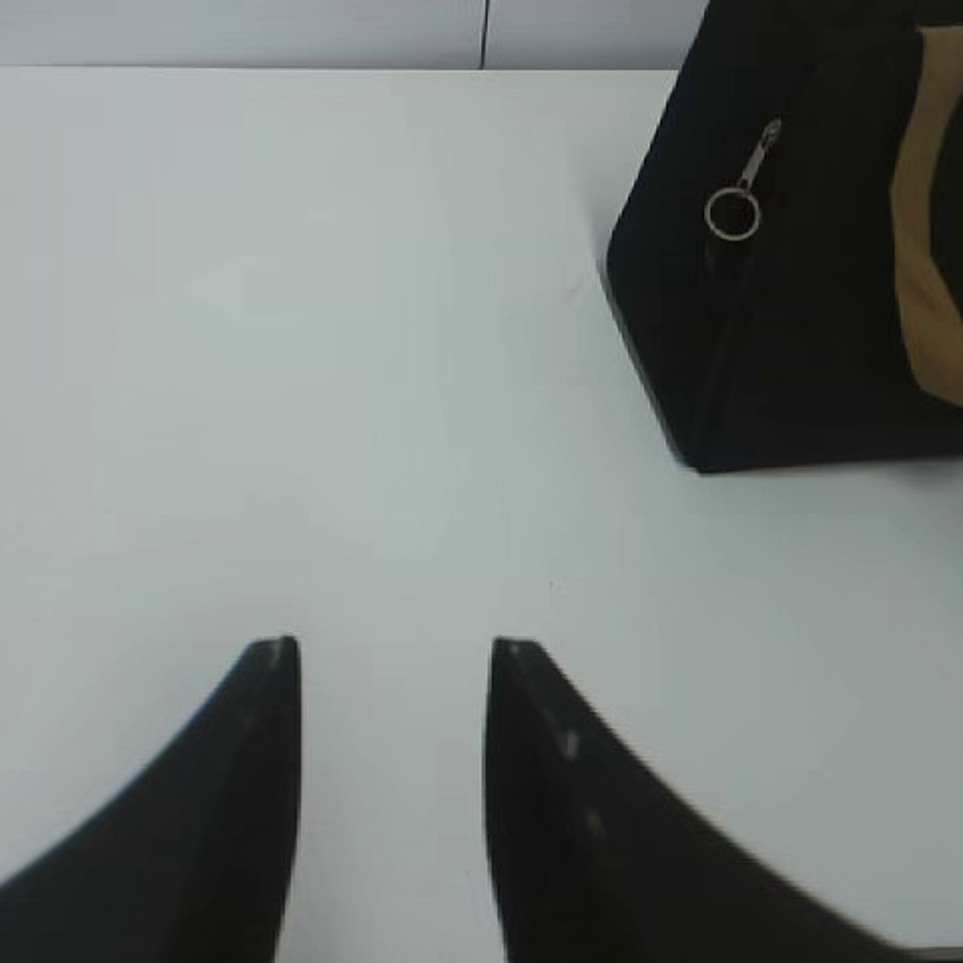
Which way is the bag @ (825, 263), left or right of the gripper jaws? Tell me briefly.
Right.
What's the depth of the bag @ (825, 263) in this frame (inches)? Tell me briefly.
14.8in from the camera.
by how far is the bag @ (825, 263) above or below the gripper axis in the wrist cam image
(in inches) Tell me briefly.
About 0.2in up.
